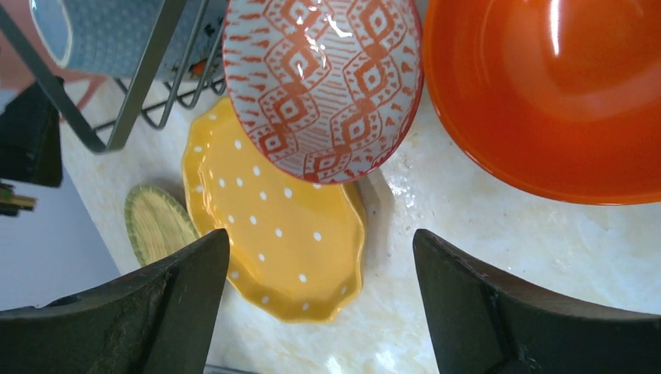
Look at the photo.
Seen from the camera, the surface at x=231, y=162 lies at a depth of 29.0 centimetres.
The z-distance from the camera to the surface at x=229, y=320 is 41.1 centimetres.
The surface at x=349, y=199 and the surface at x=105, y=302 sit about 15.8 centimetres from each other.
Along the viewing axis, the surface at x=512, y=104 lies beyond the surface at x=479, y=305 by 5.5 centimetres.
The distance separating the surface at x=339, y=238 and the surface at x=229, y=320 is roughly 24.2 centimetres.
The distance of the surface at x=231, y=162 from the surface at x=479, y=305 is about 24.4 centimetres.
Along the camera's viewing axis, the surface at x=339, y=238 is 25.0 centimetres out.
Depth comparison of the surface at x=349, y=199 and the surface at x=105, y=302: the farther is the surface at x=349, y=199.
